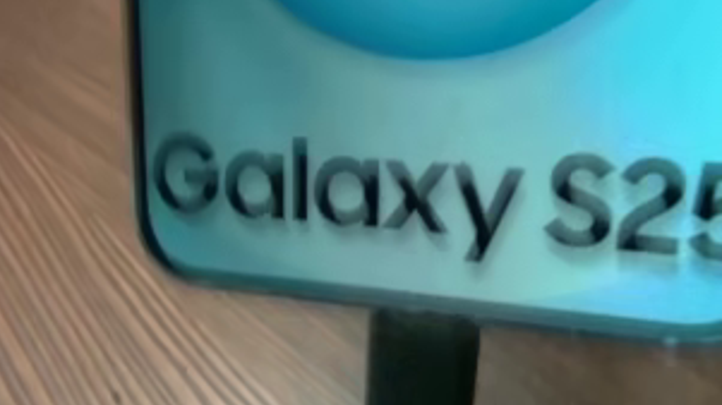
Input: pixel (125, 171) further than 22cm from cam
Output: Yes
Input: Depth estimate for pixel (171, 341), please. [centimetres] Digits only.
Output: 29.9
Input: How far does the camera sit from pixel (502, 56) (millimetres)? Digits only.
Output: 74
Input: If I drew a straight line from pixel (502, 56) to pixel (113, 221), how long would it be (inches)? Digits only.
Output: 11.4
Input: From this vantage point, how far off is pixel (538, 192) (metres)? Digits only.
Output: 0.075
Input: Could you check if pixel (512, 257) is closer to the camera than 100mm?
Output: Yes
